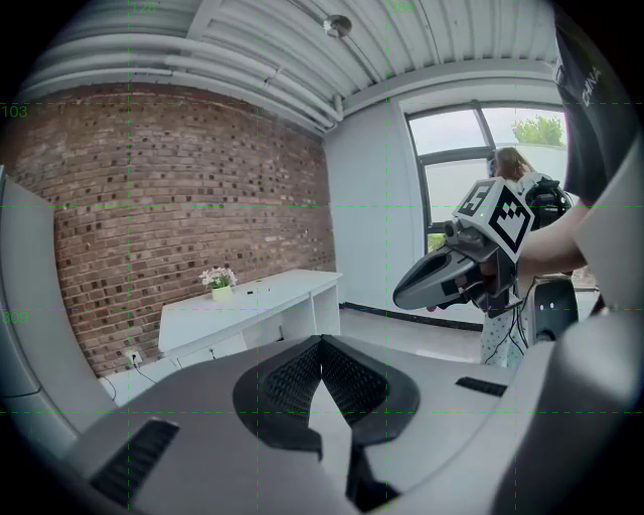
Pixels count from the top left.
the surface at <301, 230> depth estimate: 5.8 feet.
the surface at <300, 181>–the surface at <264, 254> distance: 3.2 feet.
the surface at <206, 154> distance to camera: 3.0 feet.
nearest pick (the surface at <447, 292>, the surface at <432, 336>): The surface at <447, 292>.
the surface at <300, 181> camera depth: 5.6 feet.
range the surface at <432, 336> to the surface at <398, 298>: 5.7 feet.
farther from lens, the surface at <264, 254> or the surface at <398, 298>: The surface at <264, 254>.
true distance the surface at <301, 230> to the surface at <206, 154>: 4.0 feet.
